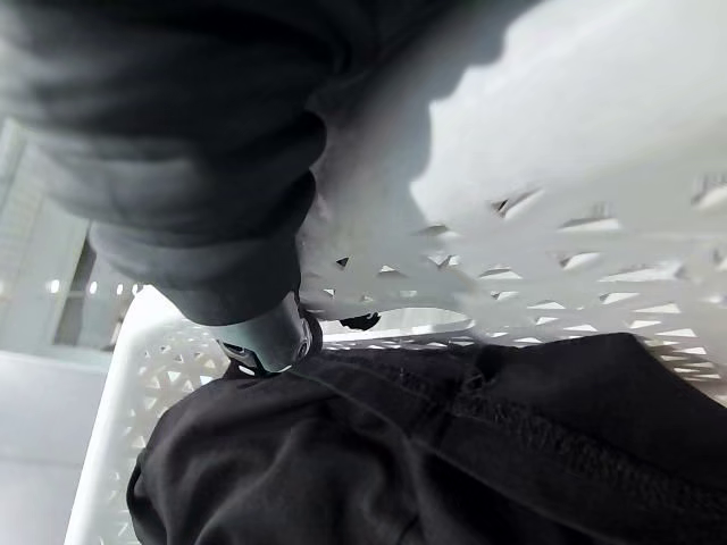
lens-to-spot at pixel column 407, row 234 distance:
69mm
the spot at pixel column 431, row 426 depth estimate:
99mm
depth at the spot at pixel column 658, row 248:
59mm
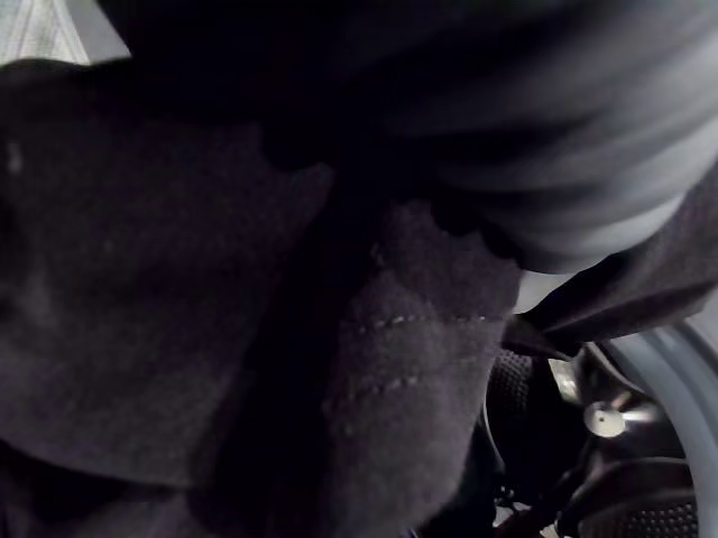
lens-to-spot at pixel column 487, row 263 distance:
71mm
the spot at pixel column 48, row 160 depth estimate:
67mm
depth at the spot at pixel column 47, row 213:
66mm
